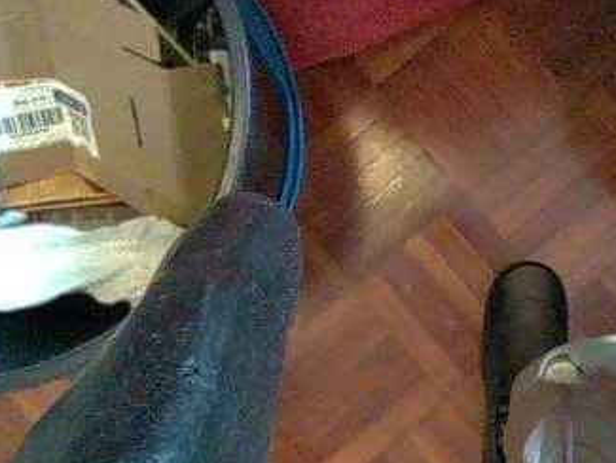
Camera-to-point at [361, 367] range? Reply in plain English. It's 65.8cm away.
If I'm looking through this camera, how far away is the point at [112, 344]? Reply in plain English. The camera is 7.2cm from the point at [112, 344].
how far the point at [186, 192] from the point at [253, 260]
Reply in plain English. 43.6cm or so.
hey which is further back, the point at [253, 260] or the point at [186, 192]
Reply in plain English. The point at [186, 192], I'd say.
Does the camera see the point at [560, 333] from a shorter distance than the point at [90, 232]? No.
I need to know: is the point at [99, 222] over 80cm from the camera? No.
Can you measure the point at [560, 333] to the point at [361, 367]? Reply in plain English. 17.1cm
